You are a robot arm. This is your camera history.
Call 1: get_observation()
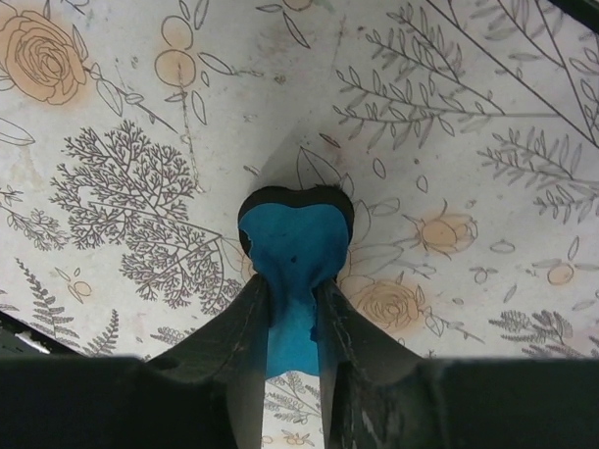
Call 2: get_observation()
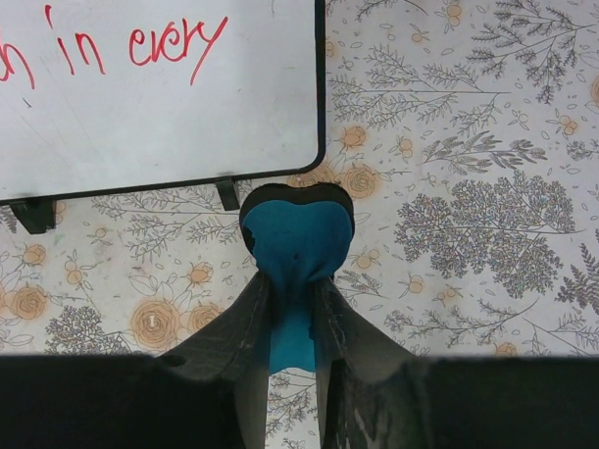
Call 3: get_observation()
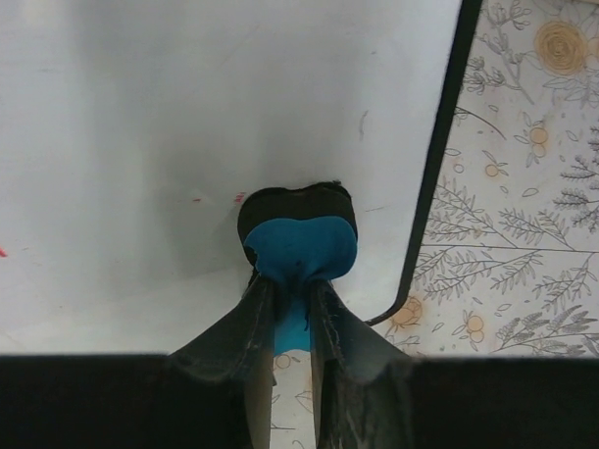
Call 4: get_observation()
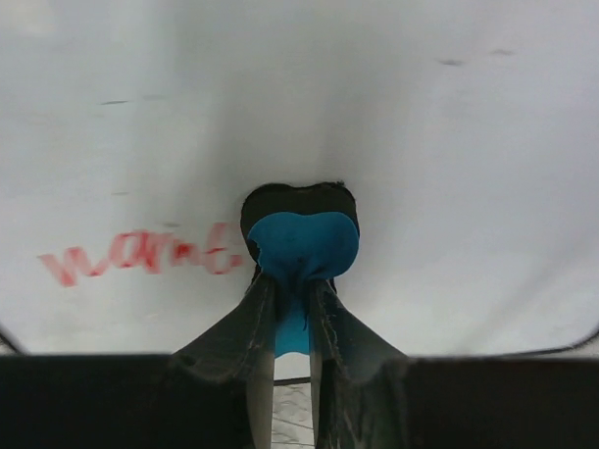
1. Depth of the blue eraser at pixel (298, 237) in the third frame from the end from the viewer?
5.1in
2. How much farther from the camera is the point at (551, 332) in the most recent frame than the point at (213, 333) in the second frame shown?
5.5in
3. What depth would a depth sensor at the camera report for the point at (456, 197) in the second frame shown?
14.2in
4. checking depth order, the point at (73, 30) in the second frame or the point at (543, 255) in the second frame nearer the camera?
the point at (73, 30) in the second frame
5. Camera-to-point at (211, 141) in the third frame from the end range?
11.8in
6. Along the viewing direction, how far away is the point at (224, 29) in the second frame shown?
9.5in
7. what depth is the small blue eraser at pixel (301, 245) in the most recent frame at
5.0in
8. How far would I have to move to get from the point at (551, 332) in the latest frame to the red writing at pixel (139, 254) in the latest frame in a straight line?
8.5in
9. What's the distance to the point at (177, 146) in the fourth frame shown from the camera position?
4.8in
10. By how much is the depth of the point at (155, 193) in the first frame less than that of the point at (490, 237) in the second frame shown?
8.2in
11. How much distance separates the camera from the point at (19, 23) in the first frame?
4.9in
